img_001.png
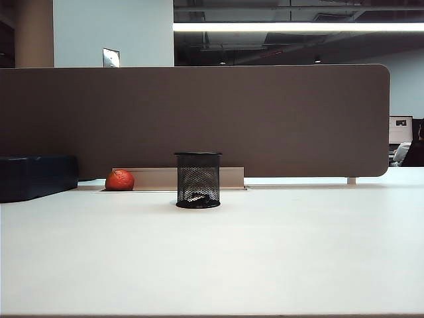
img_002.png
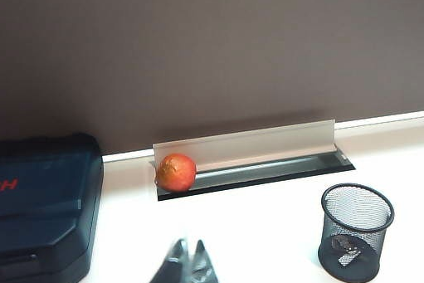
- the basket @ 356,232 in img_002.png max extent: 13.0 cm
